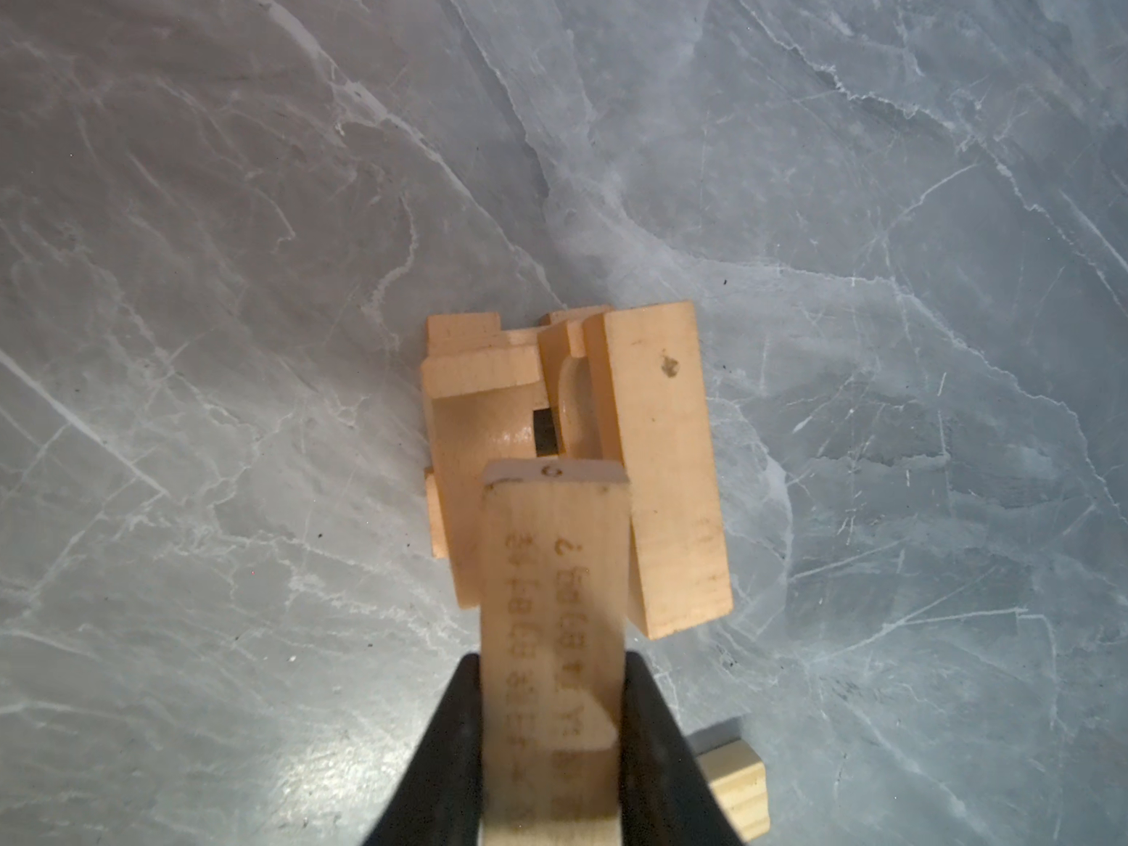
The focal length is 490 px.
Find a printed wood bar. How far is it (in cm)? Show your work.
Pixel: (552, 503)
Endpoints: (481, 652), (624, 652)
Size in the image = 624 - 481 = 143 px
True size ≈ 2.4 cm
Depth = focal length · true size / size in the image = 490 · 2.4 / 143 = 8.2 cm
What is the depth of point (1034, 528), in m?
0.26
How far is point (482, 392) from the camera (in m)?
0.13
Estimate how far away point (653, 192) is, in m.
0.20
